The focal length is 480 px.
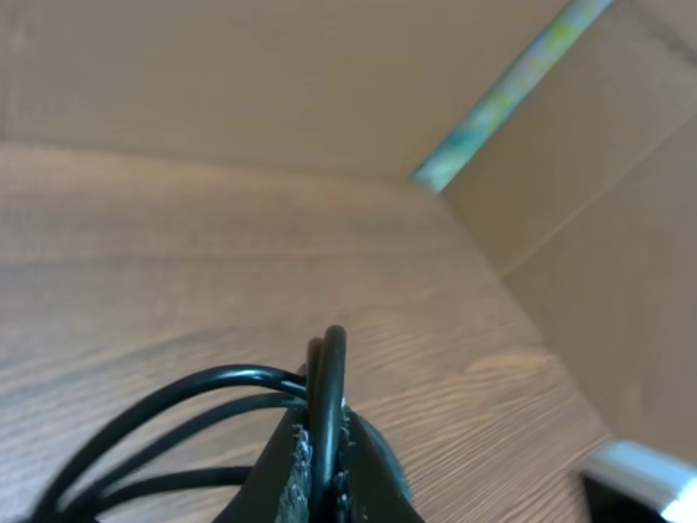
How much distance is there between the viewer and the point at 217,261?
1.737 feet

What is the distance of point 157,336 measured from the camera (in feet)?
1.42

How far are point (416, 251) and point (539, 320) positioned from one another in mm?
257

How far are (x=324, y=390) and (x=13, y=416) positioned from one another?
1.143ft

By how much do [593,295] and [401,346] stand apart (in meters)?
0.37

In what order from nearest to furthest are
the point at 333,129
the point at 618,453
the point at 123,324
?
the point at 618,453, the point at 123,324, the point at 333,129

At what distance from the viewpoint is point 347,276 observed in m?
0.64

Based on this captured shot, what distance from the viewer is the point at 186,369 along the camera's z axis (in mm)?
426

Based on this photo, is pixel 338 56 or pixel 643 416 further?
pixel 643 416

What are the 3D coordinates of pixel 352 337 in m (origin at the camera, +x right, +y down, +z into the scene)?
(0.004, 0.091, 0.574)

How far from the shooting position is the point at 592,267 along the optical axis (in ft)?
2.54

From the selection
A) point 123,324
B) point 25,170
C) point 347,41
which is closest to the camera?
point 123,324

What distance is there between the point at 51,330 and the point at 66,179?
0.599 ft

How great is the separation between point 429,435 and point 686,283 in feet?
1.44

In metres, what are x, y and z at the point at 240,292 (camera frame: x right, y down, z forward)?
(-0.119, 0.034, 0.520)

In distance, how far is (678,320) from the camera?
693 millimetres

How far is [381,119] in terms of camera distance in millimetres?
745

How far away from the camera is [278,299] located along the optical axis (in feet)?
1.79

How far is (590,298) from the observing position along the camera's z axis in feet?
2.55

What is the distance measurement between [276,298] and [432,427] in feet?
0.77

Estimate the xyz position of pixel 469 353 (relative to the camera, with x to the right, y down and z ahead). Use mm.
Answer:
(171, 131, 684)

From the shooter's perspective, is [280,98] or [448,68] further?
[448,68]

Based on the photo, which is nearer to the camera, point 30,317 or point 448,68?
point 30,317
